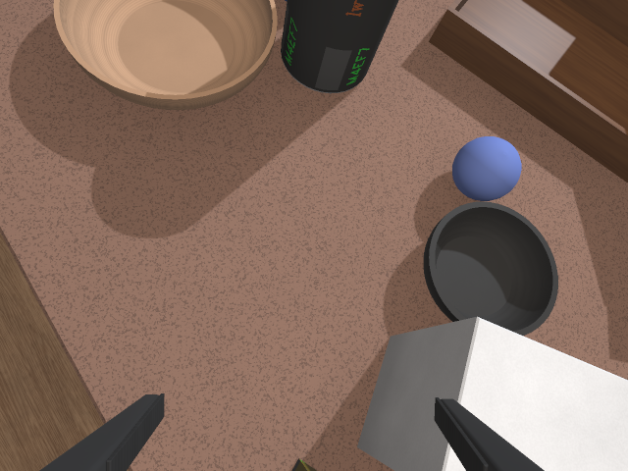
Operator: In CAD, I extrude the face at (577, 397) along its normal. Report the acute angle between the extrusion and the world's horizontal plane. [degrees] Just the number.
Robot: 90
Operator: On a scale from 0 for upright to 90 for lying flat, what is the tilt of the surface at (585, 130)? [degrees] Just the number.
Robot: 0
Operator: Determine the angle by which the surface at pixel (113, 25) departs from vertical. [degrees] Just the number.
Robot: 64
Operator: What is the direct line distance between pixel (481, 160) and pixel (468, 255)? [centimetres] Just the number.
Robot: 6.3
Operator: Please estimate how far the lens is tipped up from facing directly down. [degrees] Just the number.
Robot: 21
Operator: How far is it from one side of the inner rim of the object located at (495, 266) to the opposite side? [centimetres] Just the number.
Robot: 7.7
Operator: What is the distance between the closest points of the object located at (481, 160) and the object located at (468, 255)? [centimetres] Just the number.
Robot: 0.5
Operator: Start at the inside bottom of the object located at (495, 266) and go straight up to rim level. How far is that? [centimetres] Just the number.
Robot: 2.4
